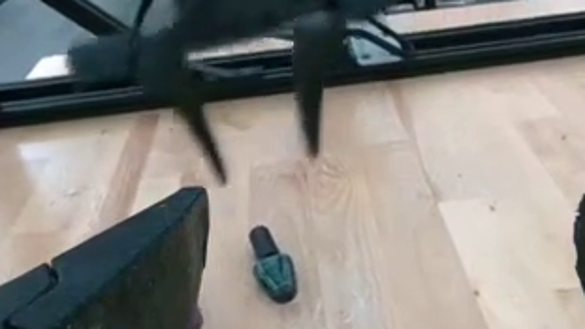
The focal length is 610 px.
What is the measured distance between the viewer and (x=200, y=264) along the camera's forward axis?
0.344 feet

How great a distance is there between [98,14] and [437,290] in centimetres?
40.1

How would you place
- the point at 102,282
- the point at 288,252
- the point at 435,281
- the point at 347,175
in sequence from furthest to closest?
the point at 347,175 > the point at 288,252 > the point at 435,281 > the point at 102,282

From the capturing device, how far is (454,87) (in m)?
0.592

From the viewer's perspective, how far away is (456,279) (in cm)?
38.7

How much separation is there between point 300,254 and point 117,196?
0.174 m

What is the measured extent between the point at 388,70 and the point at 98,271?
0.569 metres

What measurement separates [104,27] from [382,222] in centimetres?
32.5

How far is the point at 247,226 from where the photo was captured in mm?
456

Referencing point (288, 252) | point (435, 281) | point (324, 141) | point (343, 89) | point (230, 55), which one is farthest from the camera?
point (230, 55)

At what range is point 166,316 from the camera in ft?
0.294

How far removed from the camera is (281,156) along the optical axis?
52.9 centimetres

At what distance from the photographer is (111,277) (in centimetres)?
7.3

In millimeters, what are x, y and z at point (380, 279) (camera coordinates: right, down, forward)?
(58, 73, 396)

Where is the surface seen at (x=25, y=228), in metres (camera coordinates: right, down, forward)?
(-0.207, 0.048, 0.488)

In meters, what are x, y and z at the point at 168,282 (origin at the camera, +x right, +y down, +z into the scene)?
(-0.018, 0.017, 0.089)

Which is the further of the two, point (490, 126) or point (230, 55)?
point (230, 55)

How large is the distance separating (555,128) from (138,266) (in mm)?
501

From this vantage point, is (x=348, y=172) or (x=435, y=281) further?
(x=348, y=172)

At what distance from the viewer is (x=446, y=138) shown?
1.702 feet

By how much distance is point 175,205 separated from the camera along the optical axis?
98 mm

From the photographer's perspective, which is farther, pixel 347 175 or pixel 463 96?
pixel 463 96

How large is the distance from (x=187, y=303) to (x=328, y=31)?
0.261 m
